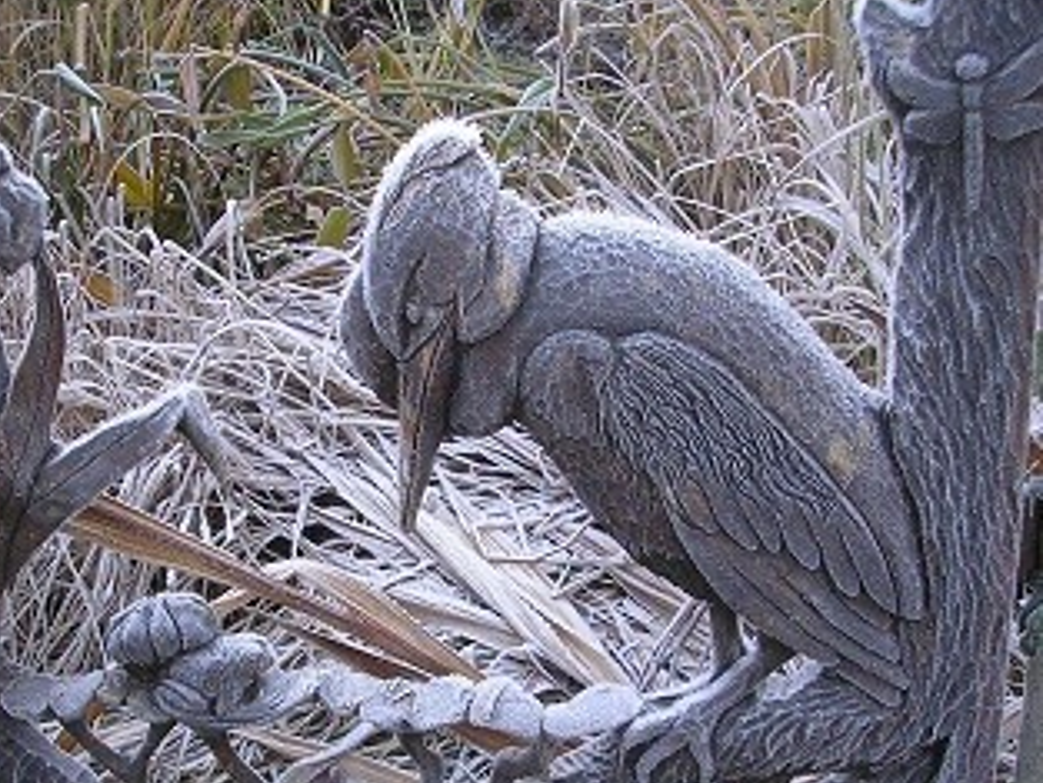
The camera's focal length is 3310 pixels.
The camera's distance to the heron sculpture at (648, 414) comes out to 2.48 m.
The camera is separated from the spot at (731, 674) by 2.65 m.
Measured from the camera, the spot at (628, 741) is 2.65 m away.
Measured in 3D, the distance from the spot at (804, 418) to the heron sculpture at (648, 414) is 0.12 m.
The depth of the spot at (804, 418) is 2.51 m.
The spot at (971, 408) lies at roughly 2.52 m from the camera.
